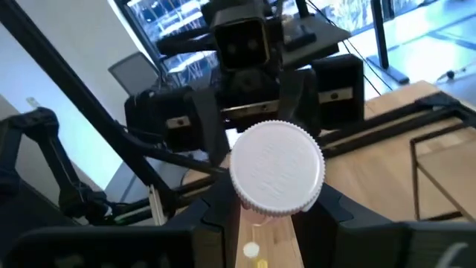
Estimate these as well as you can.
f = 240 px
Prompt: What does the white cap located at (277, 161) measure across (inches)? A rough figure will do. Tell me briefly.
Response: 1 inch, roughly.

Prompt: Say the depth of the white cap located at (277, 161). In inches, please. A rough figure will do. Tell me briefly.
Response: It's about 3 inches away.

